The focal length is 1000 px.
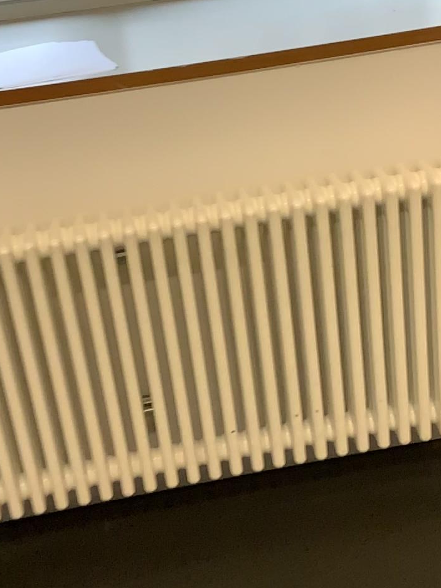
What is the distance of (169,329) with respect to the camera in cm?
200

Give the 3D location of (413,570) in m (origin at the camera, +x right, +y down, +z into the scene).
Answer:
(0.38, 0.54, 1.98)

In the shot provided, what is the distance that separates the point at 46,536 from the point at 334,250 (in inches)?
34.8

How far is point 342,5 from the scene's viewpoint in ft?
7.38

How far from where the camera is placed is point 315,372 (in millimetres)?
2091

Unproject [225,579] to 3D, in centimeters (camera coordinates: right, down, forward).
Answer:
(1, 57, 202)

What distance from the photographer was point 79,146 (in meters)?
1.95

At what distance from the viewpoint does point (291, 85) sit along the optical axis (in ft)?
6.36

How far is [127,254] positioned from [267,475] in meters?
0.70

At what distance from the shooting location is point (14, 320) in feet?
6.38

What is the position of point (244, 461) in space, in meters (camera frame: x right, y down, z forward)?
(0.05, 0.36, 2.19)

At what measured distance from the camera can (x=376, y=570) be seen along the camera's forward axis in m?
1.99

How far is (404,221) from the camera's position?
6.32ft

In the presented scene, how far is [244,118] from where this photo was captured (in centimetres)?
196
